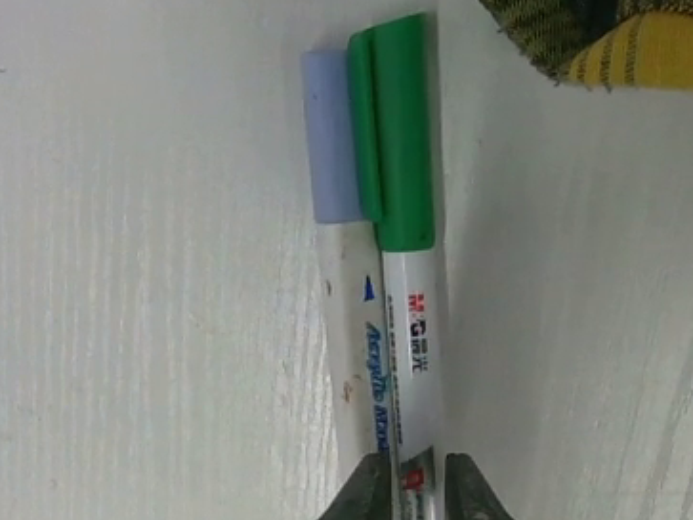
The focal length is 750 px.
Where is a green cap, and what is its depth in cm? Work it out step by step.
Pixel: (388, 86)
Endpoints: (385, 23), (397, 250)
Size in pixels = sqrt((397 - 385)^2 + (250 - 23)^2) = 227 px
Physical size: about 3.9 cm
Distance from the camera = focal length * physical size / size in pixels = 750 * 3.9 / 227 = 12.9 cm
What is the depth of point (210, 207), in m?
0.15
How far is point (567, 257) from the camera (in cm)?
14.4
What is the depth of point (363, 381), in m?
0.14
